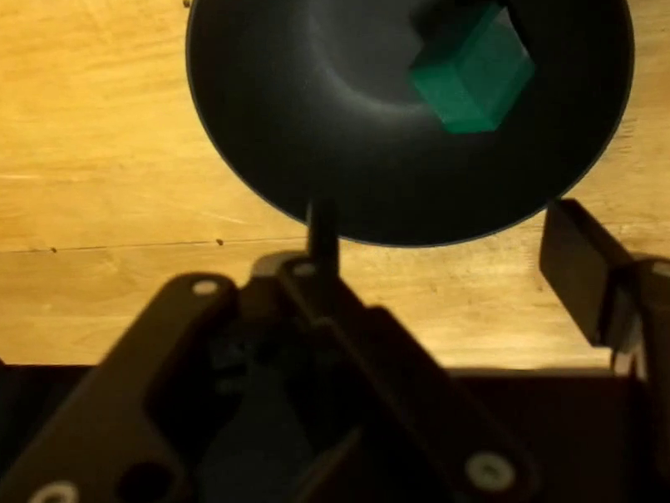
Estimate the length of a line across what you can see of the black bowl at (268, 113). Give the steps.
True span ~ 17.9 cm
Edges: (188, 75), (632, 75)
Span in the image = 632 - 188 = 444 px
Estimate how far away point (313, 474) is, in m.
0.079
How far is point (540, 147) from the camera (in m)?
0.267
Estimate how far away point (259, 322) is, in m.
0.115
